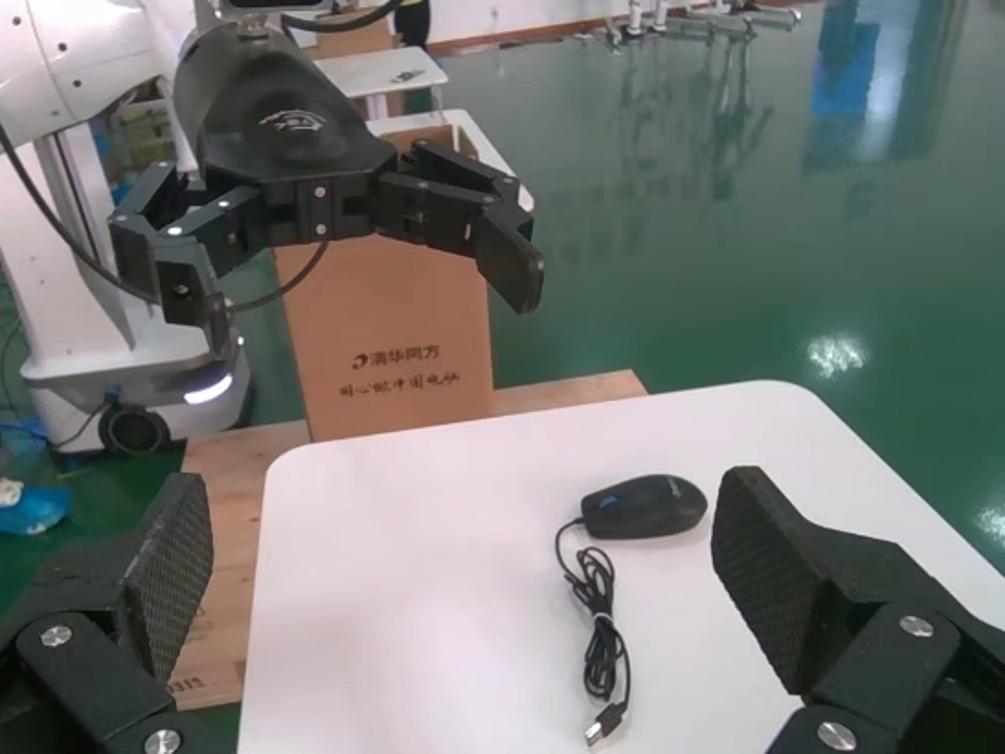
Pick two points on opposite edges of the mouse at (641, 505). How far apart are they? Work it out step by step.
True span ≈ 5.2 cm
Endpoints: (639, 477), (645, 538)
Span in the image = √((645 - 639)² + (538 - 477)²) = 61 px
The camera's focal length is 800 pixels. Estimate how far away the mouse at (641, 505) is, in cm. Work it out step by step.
Distance from the camera = focal length · true span / span in the image = 800 · 5.2 / 61 = 68.2 cm
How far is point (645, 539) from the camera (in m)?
0.688
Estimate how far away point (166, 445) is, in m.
2.203
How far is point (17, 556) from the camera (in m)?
2.045
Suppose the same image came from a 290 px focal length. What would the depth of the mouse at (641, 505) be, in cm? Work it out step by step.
Distance from the camera = focal length · true span / span in the image = 290 · 5.2 / 61 = 24.7 cm
